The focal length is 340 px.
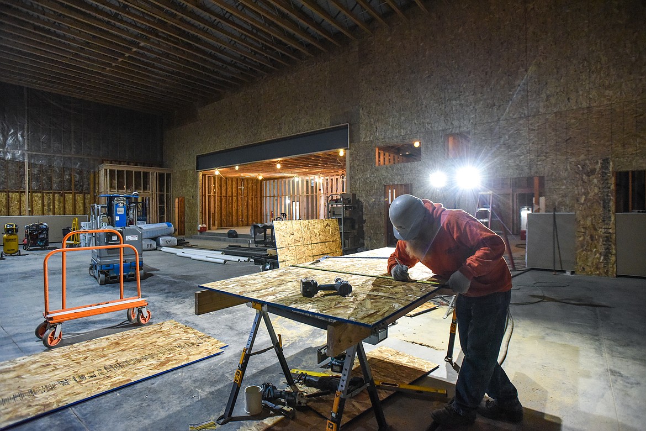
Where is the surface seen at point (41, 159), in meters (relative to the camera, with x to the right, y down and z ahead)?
(-15.06, -3.00, 17.97)

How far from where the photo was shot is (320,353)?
3639 mm

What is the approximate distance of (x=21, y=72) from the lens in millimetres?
15156

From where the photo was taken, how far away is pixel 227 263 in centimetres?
1077

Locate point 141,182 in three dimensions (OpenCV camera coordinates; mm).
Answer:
(-10813, -1959, 20016)

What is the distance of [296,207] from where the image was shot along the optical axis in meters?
21.7

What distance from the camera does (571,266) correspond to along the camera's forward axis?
8.55 meters

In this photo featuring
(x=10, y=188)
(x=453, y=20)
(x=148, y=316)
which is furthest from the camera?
(x=10, y=188)

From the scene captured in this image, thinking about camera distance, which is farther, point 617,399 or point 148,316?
point 148,316

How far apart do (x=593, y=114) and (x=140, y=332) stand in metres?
10.7

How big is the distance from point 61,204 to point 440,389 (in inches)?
870

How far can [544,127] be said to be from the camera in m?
8.84

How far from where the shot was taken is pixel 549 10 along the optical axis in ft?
28.4

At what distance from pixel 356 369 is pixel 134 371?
7.74ft

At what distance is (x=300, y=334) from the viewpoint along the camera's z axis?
185 inches

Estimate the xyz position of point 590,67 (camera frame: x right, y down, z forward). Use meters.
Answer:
(6.56, -3.64, 8.23)

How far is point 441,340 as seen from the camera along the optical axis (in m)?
4.41

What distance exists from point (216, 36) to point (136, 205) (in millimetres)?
7004

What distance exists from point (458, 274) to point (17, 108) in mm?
23017

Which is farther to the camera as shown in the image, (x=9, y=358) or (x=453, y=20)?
(x=453, y=20)

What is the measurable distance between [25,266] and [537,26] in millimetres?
16413

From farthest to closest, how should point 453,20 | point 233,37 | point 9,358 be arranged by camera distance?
point 233,37 → point 453,20 → point 9,358

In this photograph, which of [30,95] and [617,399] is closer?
[617,399]
